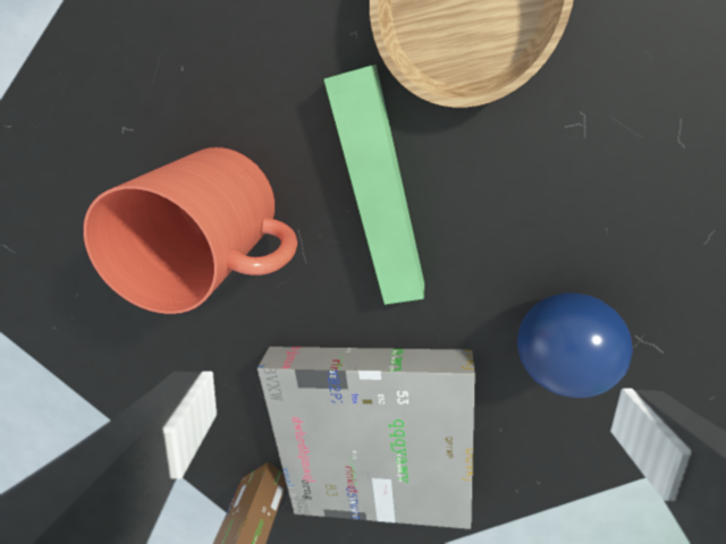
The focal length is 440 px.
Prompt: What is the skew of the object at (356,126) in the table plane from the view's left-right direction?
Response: 75°

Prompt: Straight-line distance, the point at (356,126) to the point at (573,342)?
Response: 18.0 cm

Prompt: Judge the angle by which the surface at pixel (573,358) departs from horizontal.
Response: 25°

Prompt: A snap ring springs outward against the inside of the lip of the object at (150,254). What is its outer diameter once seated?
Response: 7.1 cm

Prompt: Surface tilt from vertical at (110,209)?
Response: 0°

